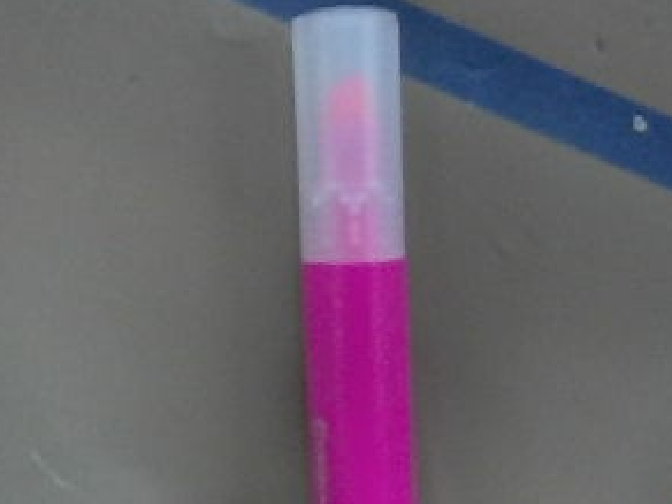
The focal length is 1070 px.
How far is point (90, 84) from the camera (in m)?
0.162
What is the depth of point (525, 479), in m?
0.169
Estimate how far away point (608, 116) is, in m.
0.163
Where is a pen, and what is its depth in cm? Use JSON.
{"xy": [344, 49], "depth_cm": 15.4}
